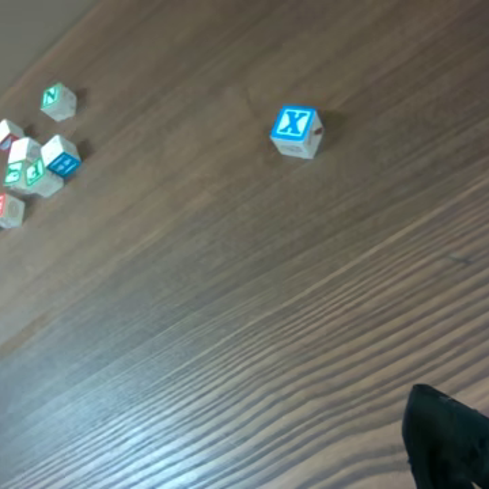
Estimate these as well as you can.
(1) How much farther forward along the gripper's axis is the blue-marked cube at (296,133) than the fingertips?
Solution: 279 mm
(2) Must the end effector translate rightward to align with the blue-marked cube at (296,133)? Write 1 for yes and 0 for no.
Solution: 1
